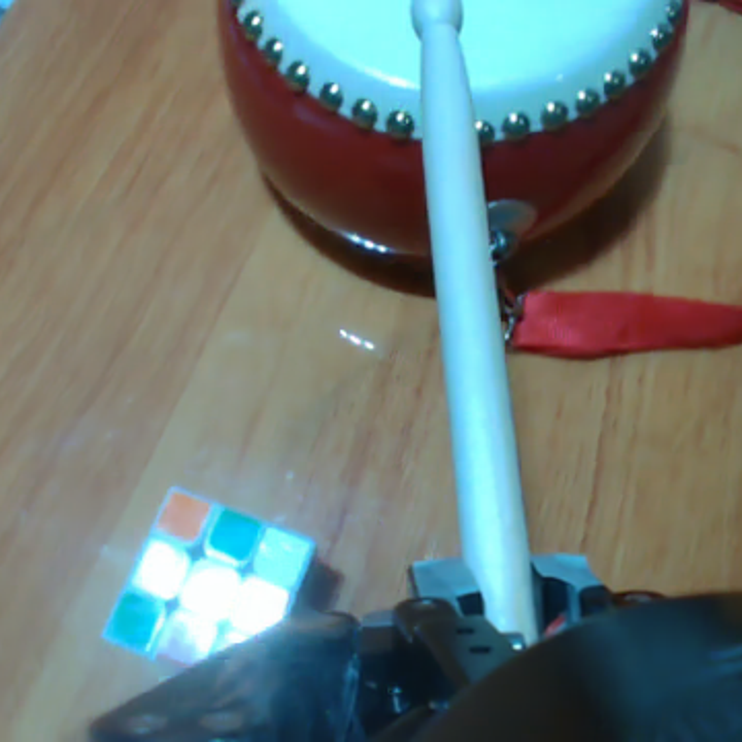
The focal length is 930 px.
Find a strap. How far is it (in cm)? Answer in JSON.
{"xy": [604, 322], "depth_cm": 38.2}
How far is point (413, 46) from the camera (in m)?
0.284
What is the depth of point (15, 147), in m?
0.424
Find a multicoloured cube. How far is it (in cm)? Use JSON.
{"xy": [215, 580], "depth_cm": 30.9}
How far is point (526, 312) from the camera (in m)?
0.380
